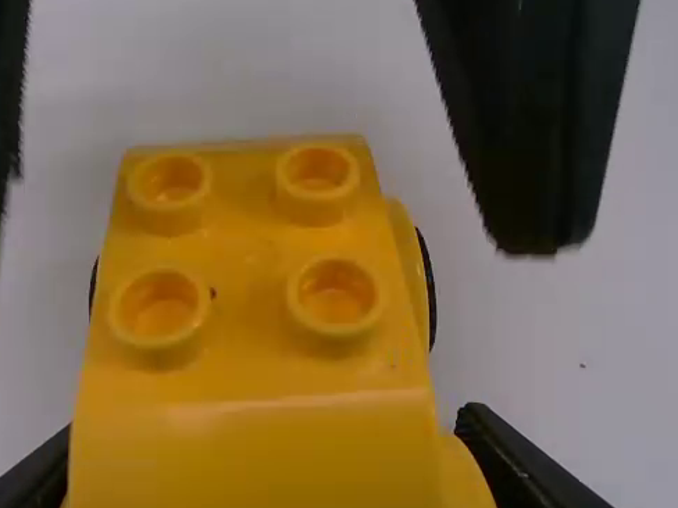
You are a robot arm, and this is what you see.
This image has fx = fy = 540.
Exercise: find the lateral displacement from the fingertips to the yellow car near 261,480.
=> 0.2 cm left.
